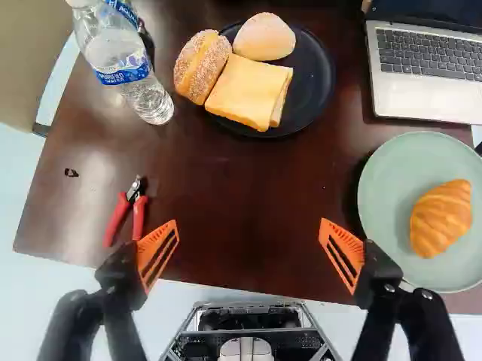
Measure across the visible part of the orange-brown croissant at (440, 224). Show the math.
Actual size ≈ 10.7 cm
Edge pixels: (440, 183), (440, 253)
Size in pixels = 253 - 183 = 70 px
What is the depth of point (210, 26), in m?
0.362
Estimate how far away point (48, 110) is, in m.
1.087
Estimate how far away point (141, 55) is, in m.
0.213
